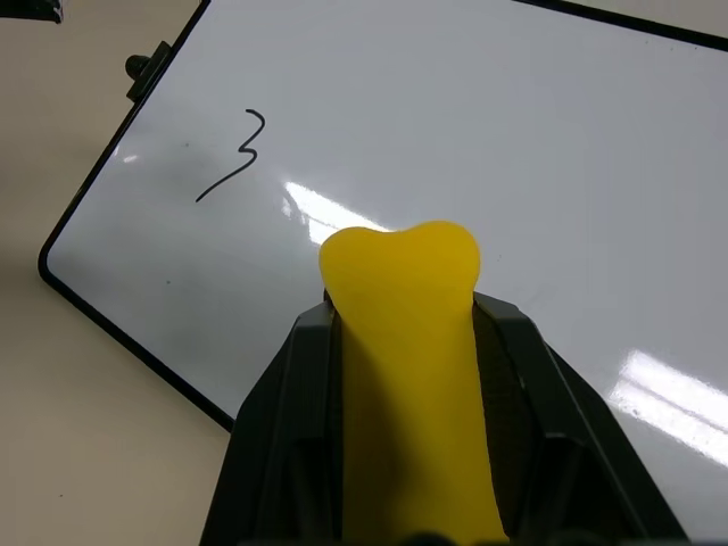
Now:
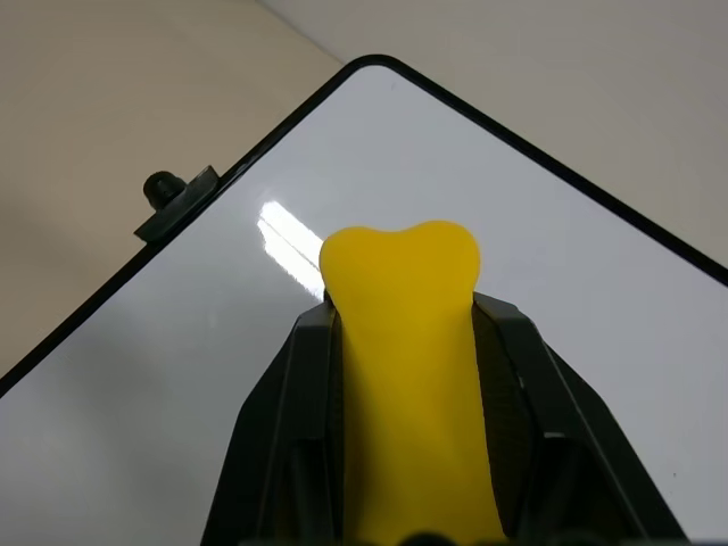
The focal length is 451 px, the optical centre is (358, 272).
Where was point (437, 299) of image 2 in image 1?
moved
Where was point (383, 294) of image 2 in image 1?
moved
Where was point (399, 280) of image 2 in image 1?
moved
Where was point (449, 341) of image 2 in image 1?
moved
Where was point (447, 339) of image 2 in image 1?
moved
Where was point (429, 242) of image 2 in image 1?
moved
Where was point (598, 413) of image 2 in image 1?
on the gripper
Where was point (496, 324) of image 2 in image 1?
on the gripper
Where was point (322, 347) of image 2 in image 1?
on the gripper
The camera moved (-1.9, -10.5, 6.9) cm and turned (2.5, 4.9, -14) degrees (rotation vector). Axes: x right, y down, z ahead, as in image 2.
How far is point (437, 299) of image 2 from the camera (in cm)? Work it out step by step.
Same point in image 1: it moved, so can't triangulate
Depth by eye ≈ 9.4 cm
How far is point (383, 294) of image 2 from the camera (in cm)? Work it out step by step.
Same point in image 1: it moved, so can't triangulate
Depth by eye ≈ 9.5 cm
